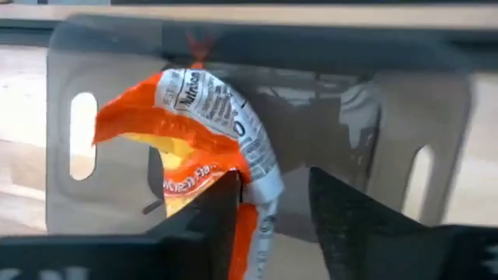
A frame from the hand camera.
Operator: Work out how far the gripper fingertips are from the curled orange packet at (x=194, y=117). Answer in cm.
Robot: It's 4.4cm.
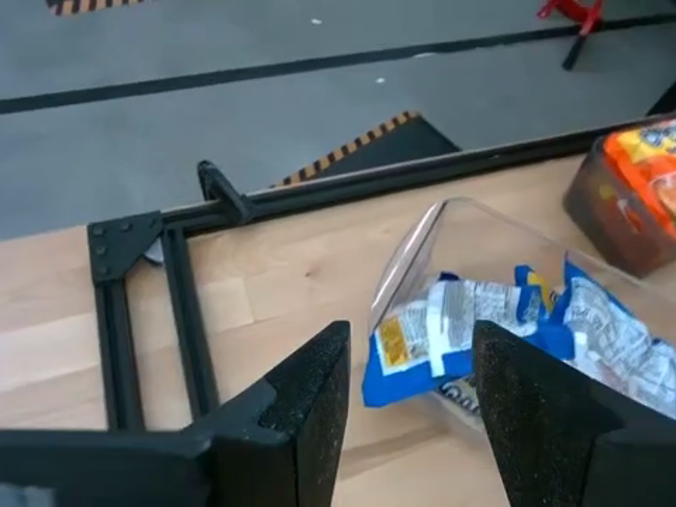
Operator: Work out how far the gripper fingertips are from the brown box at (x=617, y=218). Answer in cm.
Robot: It's 41.7cm.
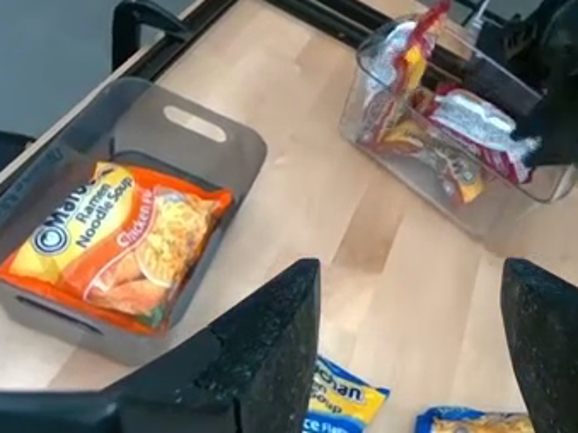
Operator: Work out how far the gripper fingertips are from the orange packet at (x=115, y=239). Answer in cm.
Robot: It's 34.6cm.
